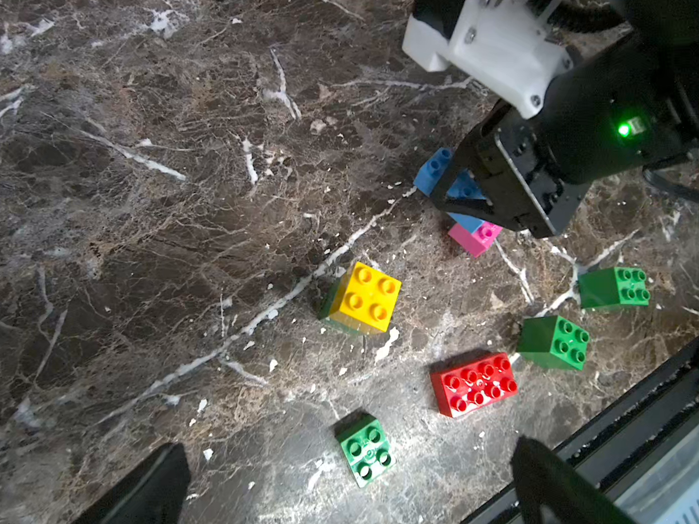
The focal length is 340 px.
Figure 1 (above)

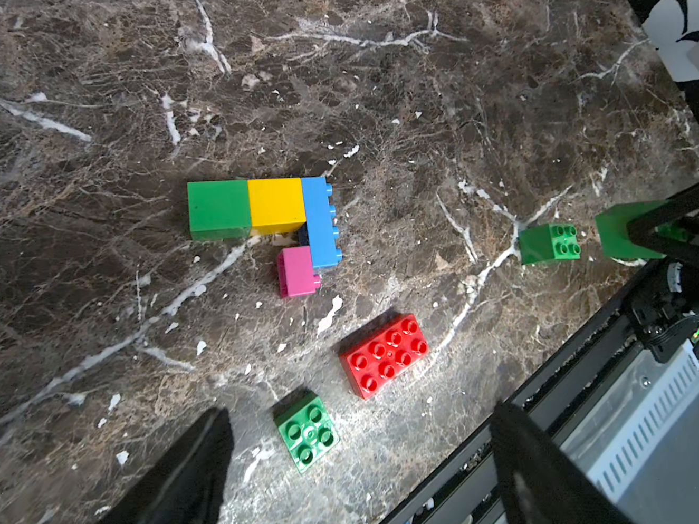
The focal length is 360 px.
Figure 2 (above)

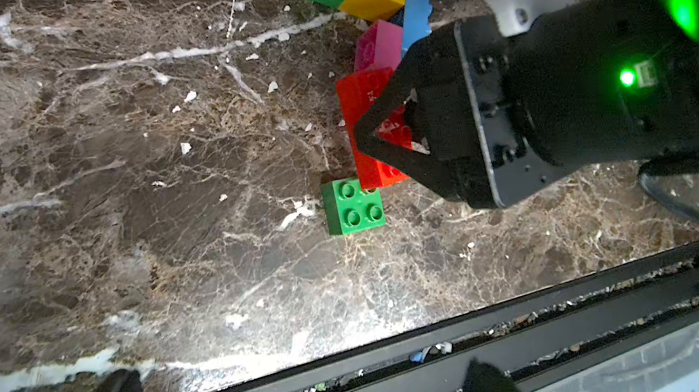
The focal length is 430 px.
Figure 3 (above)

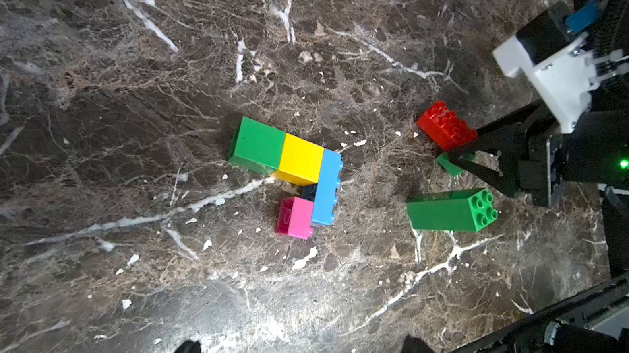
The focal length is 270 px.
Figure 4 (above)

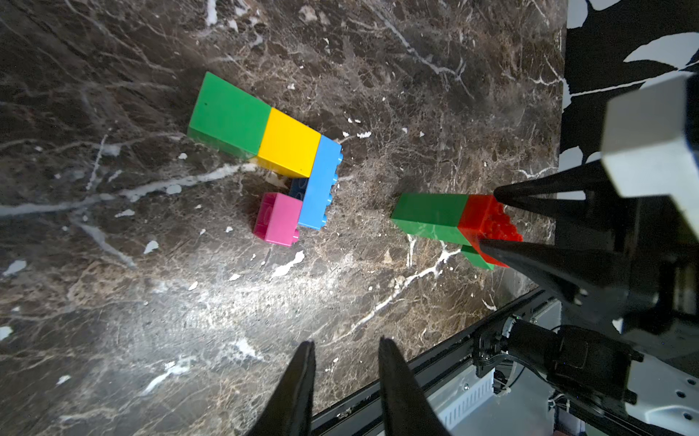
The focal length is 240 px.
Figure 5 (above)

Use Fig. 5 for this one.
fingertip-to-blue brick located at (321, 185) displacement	Left 1.6 centimeters, then up 2.3 centimeters, then forward 10.8 centimeters
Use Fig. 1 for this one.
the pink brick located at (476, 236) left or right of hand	Right
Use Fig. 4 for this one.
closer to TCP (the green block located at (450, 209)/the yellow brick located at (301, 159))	The yellow brick
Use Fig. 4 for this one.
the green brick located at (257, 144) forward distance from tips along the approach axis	15.3 centimeters
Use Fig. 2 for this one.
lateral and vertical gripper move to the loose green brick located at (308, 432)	Left 3.1 centimeters, then down 13.6 centimeters
